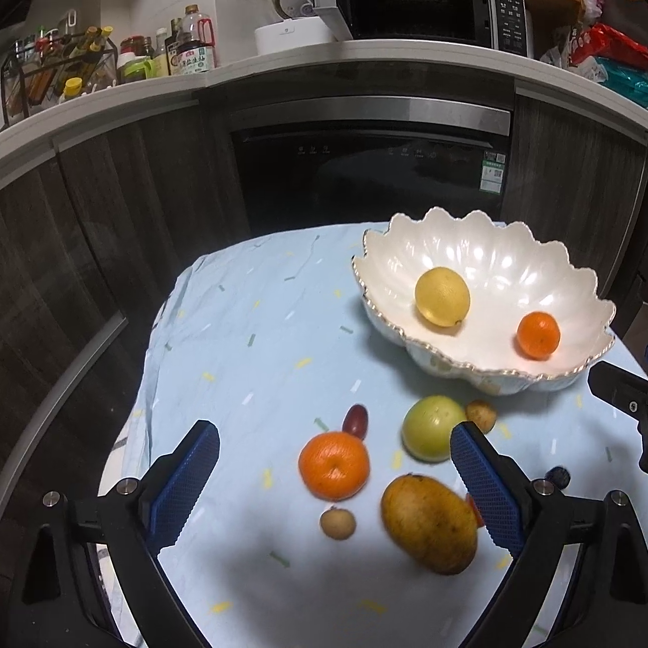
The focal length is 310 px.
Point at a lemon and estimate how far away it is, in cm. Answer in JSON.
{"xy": [441, 291], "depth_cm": 26.7}
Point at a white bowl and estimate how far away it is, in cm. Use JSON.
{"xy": [516, 275], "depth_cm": 33.8}
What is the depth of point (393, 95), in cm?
41.6
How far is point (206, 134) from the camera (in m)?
0.53
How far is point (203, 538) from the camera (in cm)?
16.7
